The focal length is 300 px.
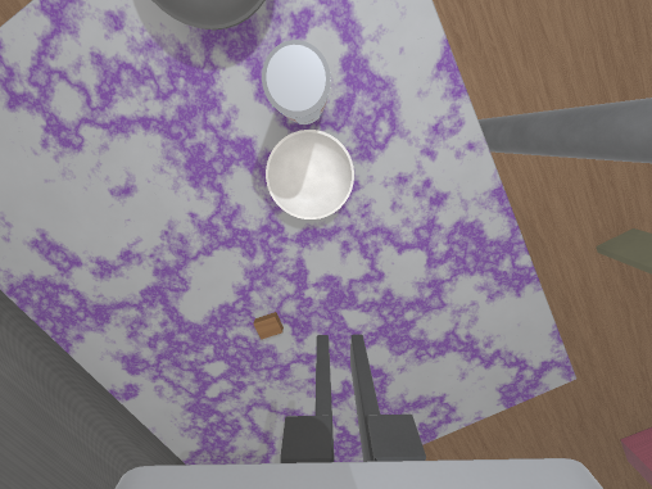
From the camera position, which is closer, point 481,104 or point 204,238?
point 204,238

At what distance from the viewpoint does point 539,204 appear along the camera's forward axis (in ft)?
3.944

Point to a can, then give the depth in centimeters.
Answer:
[297, 81], 23.2 centimeters

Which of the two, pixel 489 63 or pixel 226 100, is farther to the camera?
pixel 489 63

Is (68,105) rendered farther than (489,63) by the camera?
No

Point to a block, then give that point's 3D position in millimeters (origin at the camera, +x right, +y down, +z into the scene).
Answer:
[268,325], at (-82, 117, 438)

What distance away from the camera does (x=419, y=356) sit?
0.481 meters

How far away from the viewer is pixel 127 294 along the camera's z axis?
432mm

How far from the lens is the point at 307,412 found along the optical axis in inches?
20.18

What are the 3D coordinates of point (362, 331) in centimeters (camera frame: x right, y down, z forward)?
(5.6, 13.3, 46.4)

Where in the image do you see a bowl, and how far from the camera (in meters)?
(309, 175), 0.382 meters

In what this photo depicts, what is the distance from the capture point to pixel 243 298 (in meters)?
0.440

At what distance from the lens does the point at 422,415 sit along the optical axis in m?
0.521

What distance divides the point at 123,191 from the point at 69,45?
162 mm

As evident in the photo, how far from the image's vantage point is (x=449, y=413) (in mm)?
522

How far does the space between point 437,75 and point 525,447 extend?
2045mm

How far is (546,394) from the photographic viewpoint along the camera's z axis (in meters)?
1.520

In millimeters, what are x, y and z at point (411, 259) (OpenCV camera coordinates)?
(120, 22, 427)

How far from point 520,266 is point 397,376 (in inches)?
9.88

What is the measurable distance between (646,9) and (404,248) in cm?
134.3
